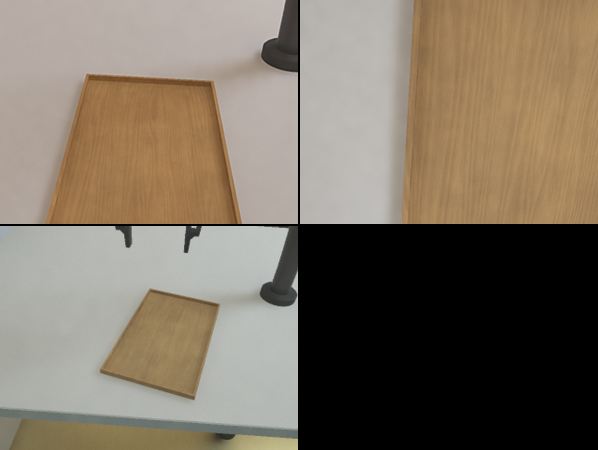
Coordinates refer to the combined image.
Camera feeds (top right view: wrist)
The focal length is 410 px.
The photo places pixel (360,164) at a depth of 289 millimeters.
The tray located at (553,97) and pixel (360,164) sit about 140 millimeters from each other.
Measured from the camera, the tray located at (553,97) is 262 millimeters away.
Pixel (519,192) sits 286 millimeters from the camera.
Pixel (340,49) lies at roughly 264 millimeters from the camera.
Pixel (574,127) sits 268 millimeters from the camera.
Measured point to point, pixel (340,49) and pixel (524,194) are 156 millimeters apart.
The estimated depth of pixel (524,194) from the camera is 286 millimeters.
